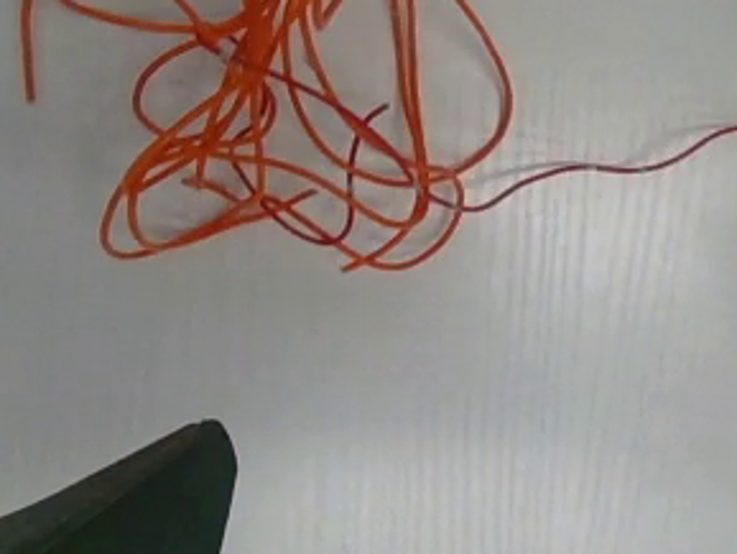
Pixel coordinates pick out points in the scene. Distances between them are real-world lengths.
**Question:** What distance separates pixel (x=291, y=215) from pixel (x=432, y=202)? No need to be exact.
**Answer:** 4 cm.

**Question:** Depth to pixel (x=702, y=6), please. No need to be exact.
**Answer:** 27 cm.

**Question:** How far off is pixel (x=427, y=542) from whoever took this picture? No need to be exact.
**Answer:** 29 cm.

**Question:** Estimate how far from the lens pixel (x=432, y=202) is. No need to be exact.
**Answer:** 27 cm.

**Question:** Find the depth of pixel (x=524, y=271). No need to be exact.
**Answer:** 28 cm.

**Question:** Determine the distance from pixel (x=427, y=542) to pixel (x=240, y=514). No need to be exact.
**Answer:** 5 cm.

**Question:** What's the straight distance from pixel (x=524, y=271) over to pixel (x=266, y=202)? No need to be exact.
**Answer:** 7 cm.

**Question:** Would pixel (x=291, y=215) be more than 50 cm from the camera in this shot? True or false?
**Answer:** False.

